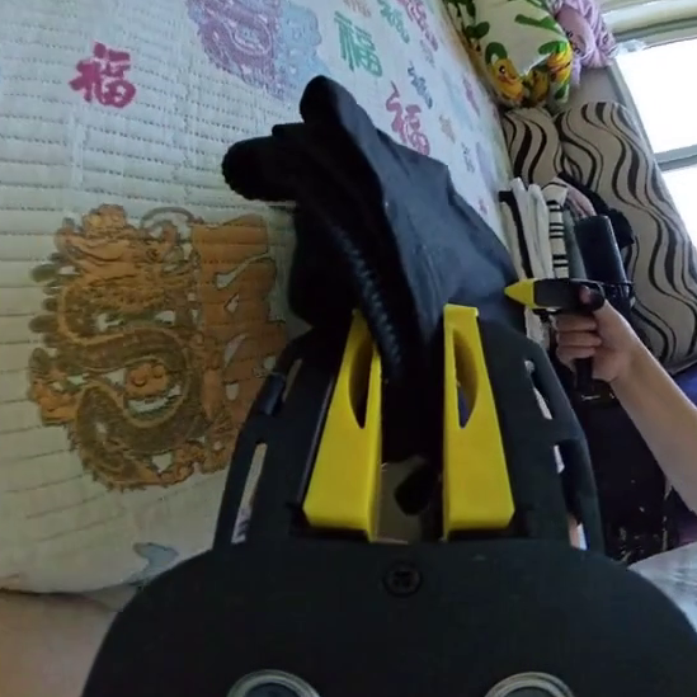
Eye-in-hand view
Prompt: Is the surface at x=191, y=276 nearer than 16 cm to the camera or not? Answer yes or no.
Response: No.

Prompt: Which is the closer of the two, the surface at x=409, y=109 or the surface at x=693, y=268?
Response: The surface at x=409, y=109 is nearer.

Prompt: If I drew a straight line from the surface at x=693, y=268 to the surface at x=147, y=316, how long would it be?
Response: Close to 155.2 cm.

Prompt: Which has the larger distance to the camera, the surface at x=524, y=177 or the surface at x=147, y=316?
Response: The surface at x=524, y=177, by depth.

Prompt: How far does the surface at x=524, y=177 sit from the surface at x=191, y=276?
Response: They're about 133.7 cm apart.

